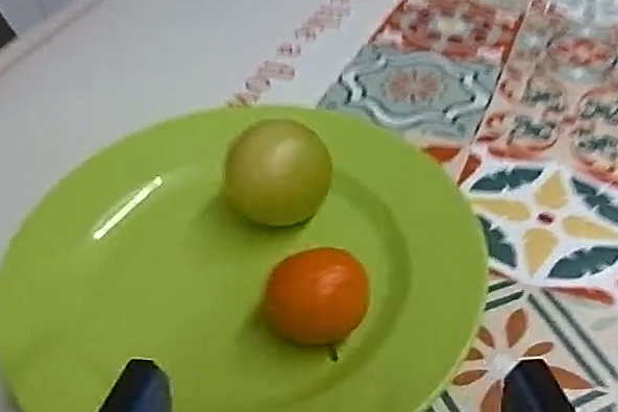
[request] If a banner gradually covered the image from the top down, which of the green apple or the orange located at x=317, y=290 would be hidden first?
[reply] the green apple
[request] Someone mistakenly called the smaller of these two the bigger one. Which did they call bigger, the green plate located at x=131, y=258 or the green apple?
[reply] the green apple
